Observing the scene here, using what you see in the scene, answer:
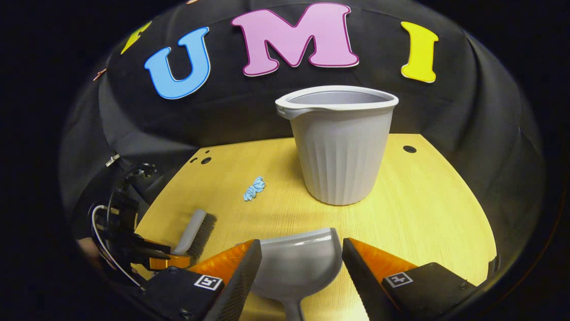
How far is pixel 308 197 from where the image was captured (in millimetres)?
389

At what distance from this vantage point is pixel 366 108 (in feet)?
0.630

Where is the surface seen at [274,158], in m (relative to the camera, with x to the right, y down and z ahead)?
(-0.038, -0.006, 0.576)

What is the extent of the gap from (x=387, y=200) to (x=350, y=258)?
28.8 centimetres

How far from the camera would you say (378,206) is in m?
0.311

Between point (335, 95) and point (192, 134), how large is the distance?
25.58 inches

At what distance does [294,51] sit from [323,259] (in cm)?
62.1

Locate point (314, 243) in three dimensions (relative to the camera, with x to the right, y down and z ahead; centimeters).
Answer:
(5.5, 18.1, 27.1)

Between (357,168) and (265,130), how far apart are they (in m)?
0.455

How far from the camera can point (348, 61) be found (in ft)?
1.309

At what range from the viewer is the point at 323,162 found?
28.3 centimetres

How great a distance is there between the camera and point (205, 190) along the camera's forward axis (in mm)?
494

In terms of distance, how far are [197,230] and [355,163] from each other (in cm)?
37.3

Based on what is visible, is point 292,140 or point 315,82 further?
point 292,140

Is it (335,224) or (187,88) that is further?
(187,88)

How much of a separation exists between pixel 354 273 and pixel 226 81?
0.649 meters

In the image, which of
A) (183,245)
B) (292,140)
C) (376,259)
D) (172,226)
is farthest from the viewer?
(292,140)

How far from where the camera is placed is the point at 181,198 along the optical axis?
47.4 cm

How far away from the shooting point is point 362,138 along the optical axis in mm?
229

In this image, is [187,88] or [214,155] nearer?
[187,88]

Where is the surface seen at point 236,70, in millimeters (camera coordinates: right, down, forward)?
(-175, -355, 467)

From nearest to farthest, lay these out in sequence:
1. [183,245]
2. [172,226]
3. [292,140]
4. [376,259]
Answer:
[376,259] → [183,245] → [172,226] → [292,140]

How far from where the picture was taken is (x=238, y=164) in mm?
594
